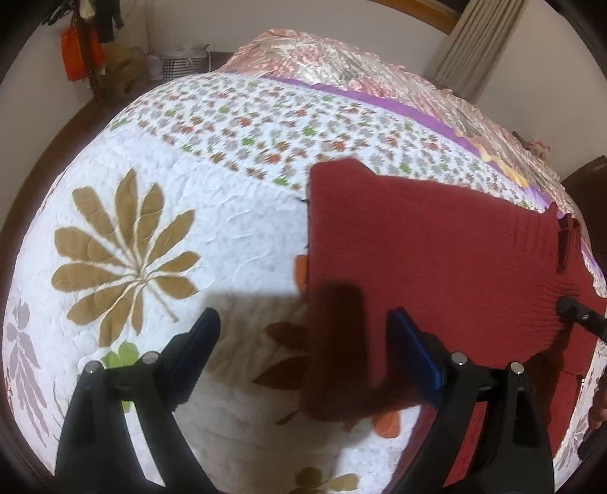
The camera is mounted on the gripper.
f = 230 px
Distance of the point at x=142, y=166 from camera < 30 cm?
Yes.
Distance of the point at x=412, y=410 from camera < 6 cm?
No.
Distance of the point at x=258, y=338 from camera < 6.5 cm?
No.
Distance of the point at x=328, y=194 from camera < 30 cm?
Yes.
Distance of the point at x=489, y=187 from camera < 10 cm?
No.
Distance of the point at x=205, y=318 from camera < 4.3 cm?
No.
